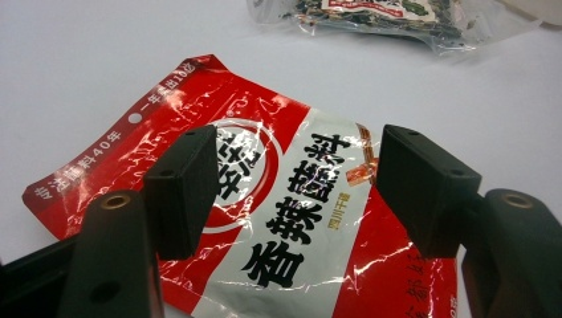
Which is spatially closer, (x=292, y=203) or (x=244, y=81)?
(x=292, y=203)

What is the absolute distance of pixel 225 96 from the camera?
0.210 metres

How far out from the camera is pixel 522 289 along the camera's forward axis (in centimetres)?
5.0

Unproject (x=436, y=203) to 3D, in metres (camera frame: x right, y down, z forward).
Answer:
(0.042, 0.012, 0.077)

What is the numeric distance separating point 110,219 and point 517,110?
305 mm

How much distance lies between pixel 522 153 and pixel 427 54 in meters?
0.126

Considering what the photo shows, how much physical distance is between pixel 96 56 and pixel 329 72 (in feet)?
0.651

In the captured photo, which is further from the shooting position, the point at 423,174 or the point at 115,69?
the point at 115,69

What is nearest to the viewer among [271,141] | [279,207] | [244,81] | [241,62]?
[279,207]

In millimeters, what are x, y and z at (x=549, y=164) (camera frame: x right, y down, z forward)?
(197, 4, 210)

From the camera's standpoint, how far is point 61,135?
18.7cm

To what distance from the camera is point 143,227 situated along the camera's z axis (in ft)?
0.211

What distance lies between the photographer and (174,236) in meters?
0.078

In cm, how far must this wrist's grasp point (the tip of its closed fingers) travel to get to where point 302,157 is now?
7.9

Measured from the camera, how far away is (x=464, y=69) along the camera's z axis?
10.78 inches

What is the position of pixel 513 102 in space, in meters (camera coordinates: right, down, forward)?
(0.204, -0.050, 0.250)

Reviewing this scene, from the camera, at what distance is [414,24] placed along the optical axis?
0.281 meters

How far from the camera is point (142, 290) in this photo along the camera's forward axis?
0.049 m

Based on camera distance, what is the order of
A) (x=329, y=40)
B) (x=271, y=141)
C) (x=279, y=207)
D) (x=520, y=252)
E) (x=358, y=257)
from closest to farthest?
(x=520, y=252)
(x=358, y=257)
(x=279, y=207)
(x=271, y=141)
(x=329, y=40)

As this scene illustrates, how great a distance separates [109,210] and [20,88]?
215 mm

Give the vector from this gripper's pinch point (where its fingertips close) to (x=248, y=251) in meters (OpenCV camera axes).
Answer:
(-0.021, 0.051, 0.037)

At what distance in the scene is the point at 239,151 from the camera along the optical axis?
0.186m

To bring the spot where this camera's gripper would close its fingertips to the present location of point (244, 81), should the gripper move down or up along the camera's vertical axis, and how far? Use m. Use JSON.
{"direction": "up", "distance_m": 0.056}

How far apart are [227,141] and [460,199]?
0.142 metres

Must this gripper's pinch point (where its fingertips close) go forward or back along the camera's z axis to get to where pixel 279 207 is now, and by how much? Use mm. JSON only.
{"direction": "forward", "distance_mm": 55}

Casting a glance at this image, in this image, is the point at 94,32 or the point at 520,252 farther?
the point at 94,32

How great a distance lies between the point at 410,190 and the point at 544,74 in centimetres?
30.4
